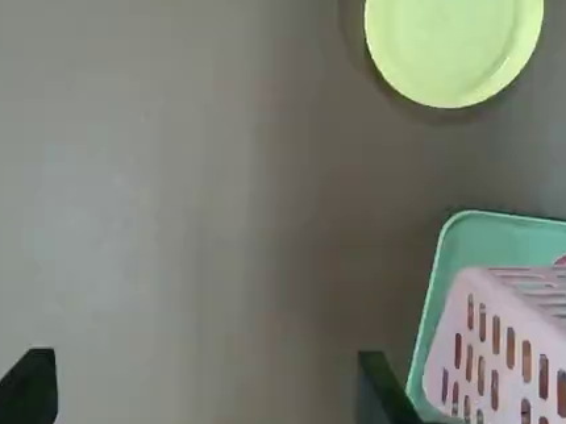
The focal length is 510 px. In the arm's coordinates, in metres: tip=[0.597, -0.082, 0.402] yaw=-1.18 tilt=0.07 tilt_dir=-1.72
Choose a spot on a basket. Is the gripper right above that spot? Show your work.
Basket: at (550, 358)
Where the gripper would land: (212, 179)
Gap right in the image: about 0.206 m
Gap up in the image: about -0.077 m
Image right, in the arm's axes = (cos(yaw), sin(yaw)) = (cos(-1.18), sin(-1.18)) = (0.381, -0.925)
Image up, in the arm's axes = (-sin(yaw), cos(yaw)) = (0.925, 0.381)
Move = gap right * image right + gap up * image up = 0.206 * (0.381, -0.925) + (-0.077) * (0.925, 0.381) = (0.007, -0.220) m
New position = tip + move = (0.597, -0.082) + (0.007, -0.220) = (0.604, -0.302) m
Length of the move = sqrt(0.007^2 + (-0.220)^2) = 0.220 m
Lined up (within 0.02 m)? 0.220 >= 0.02, so no
